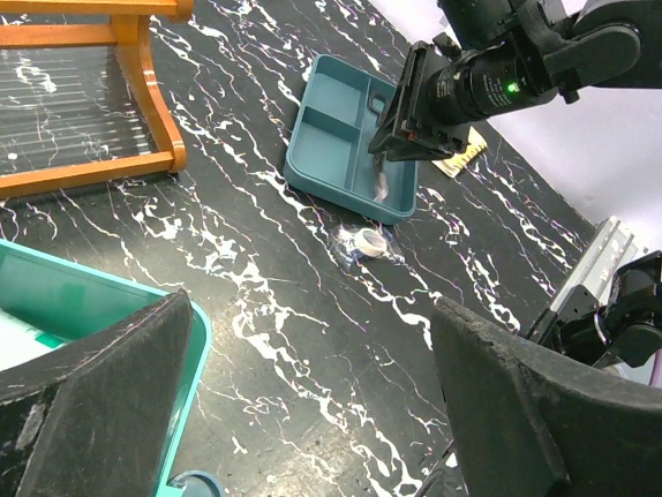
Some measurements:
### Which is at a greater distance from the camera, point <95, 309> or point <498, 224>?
point <498, 224>

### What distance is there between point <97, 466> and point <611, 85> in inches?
14.6 inches

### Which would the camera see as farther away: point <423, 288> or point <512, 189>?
point <512, 189>

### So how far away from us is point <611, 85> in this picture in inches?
12.6 inches

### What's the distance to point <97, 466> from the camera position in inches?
3.4 inches

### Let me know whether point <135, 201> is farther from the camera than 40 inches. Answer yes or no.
no

